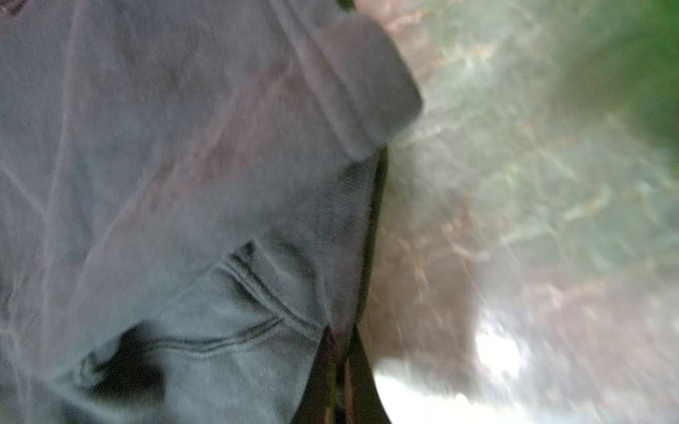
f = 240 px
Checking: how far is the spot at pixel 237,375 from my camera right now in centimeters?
11.0
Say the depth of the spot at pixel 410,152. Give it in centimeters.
9.0
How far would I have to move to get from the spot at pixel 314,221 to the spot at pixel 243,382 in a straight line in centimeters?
7.9
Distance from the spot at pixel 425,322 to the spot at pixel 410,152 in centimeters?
6.2
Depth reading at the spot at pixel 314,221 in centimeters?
10.0
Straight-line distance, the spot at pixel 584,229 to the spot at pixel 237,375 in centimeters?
14.6
